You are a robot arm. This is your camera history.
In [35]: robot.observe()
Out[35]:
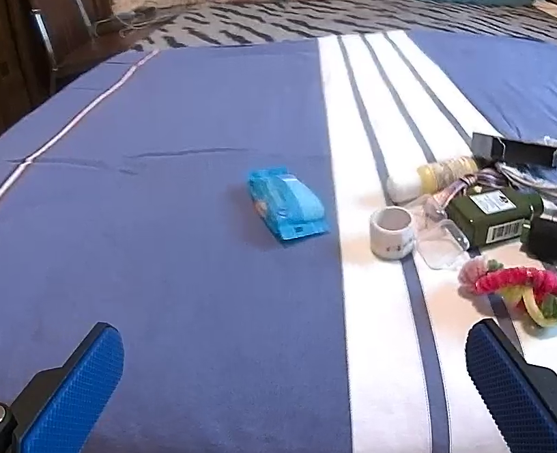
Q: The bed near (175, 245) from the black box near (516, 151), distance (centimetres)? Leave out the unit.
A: 30.2
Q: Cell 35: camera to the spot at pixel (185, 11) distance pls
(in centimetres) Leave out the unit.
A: 147.9
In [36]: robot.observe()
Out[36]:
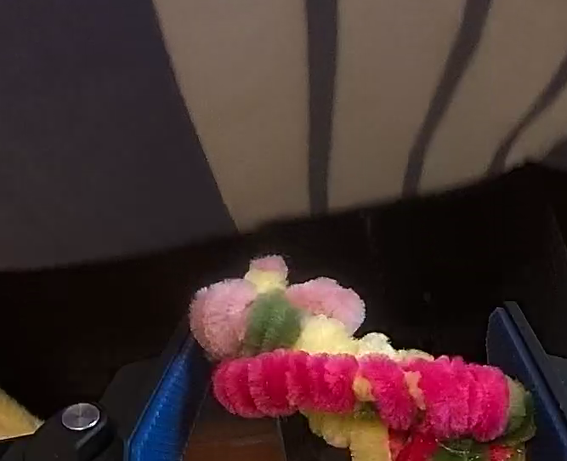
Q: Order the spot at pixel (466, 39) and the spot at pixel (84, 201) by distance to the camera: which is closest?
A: spot at pixel (466, 39)
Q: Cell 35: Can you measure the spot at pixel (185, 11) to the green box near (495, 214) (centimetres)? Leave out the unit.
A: 155.3
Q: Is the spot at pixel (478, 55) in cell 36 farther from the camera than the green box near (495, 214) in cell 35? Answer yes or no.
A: No
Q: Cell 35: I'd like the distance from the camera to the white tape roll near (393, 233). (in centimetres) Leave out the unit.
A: 28.4
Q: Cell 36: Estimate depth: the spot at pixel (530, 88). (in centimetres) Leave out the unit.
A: 20.2
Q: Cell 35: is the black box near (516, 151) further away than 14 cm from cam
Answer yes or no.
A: Yes
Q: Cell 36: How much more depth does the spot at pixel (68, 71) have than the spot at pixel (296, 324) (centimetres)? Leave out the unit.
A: 5.1
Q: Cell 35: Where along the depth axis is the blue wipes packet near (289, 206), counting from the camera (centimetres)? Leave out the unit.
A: 32.8
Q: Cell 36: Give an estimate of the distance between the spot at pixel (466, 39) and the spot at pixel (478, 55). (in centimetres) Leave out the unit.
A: 1.3
